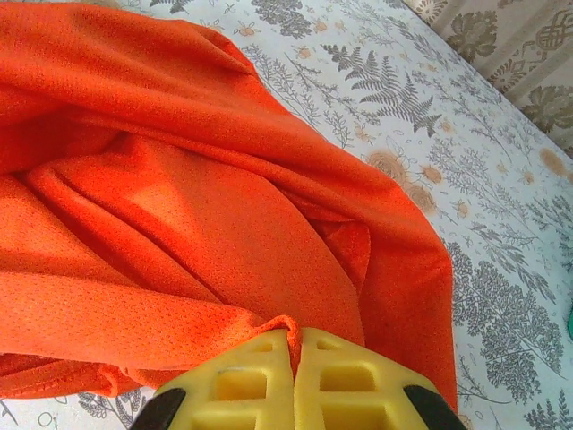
Relative to the camera, is point <272, 359> nearer than the cloth at pixel <180, 206>?
yes
